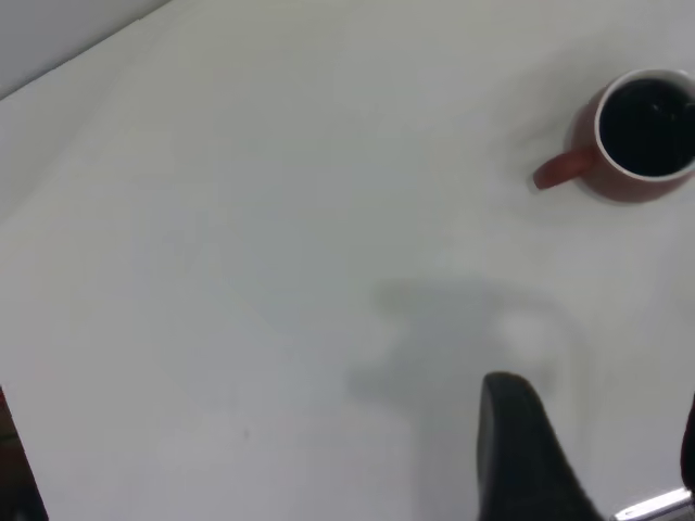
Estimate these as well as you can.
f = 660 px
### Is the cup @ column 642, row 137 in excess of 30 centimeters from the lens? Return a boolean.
true

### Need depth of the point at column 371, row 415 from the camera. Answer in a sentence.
The point at column 371, row 415 sits about 58.1 centimeters away.

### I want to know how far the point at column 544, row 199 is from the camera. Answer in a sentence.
That's 56.1 centimeters.

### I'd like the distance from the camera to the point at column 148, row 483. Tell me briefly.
Estimated at 61.6 centimeters.

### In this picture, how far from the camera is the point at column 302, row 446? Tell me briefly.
Around 59.1 centimeters.

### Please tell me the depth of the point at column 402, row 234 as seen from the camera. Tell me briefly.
58.2 centimeters, roughly.

